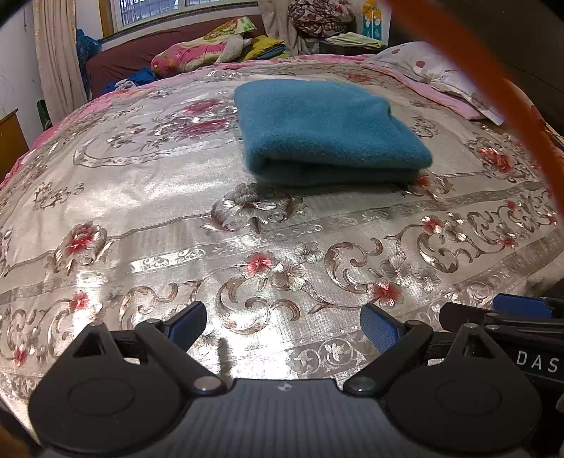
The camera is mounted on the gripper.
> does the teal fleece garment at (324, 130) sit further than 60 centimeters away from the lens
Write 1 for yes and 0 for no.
0
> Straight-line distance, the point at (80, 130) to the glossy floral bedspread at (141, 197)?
roughly 63.0 centimeters
